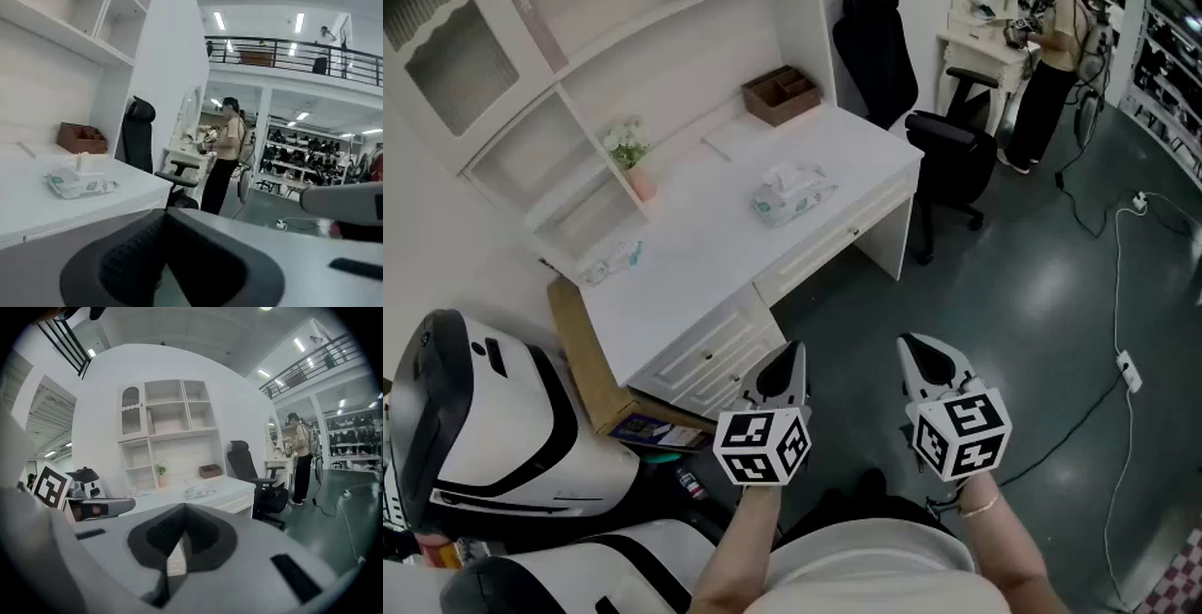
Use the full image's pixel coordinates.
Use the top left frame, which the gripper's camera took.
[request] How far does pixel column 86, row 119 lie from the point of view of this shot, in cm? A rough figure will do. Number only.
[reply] 94
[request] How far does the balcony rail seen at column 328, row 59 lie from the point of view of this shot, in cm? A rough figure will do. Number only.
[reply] 360
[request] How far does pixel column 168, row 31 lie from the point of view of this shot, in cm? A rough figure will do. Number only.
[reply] 139
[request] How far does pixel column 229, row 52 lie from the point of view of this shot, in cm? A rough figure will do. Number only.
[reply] 422
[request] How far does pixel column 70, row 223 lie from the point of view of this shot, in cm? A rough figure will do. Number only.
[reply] 34
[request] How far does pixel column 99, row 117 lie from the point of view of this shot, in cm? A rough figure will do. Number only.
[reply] 93
